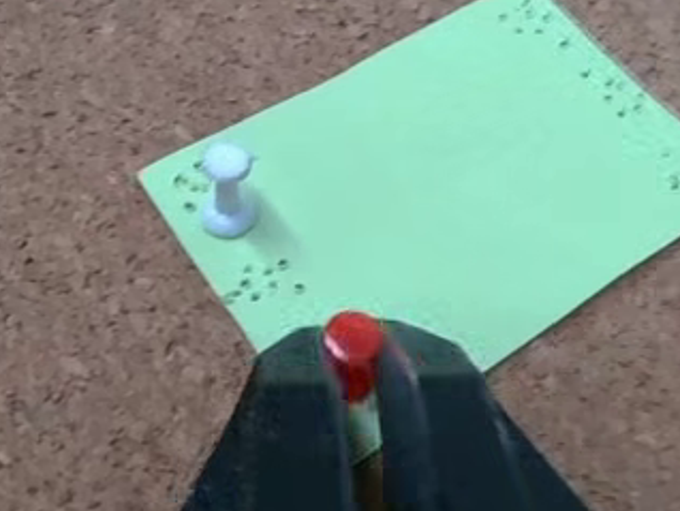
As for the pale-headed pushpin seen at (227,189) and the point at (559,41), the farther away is the point at (559,41).
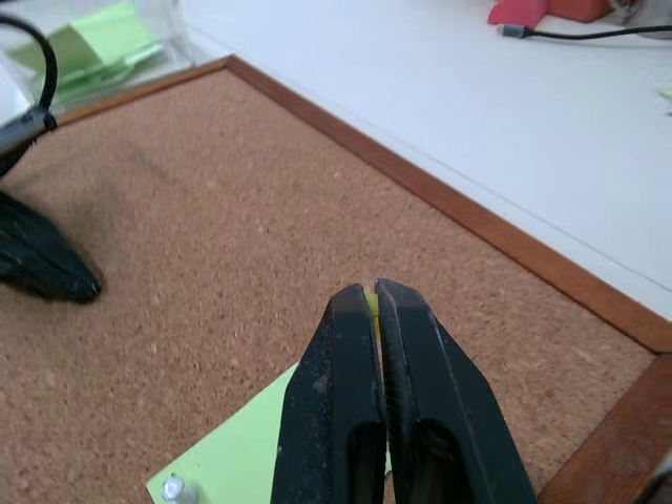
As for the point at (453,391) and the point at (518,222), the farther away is the point at (518,222).
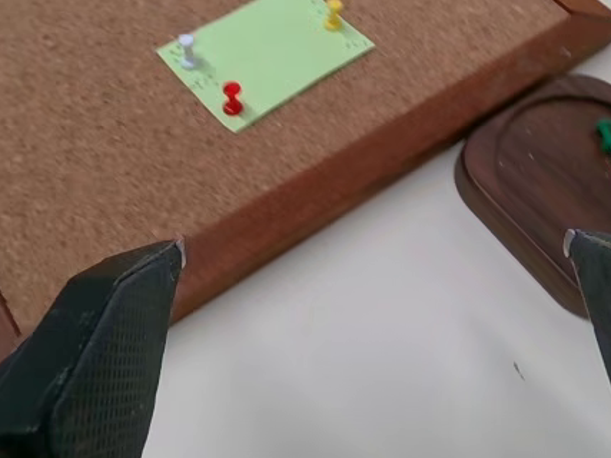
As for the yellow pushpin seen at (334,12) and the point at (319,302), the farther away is the yellow pushpin seen at (334,12).
